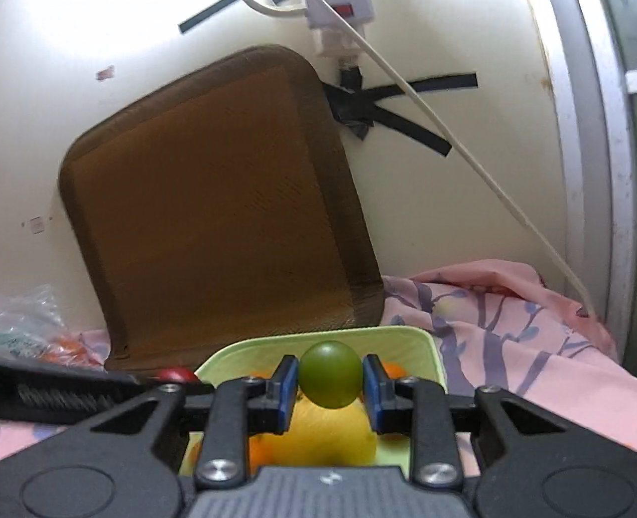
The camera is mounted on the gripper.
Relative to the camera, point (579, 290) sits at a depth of 38.1 cm.
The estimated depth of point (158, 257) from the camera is 44.5 cm.
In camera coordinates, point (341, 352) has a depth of 13.9 cm.
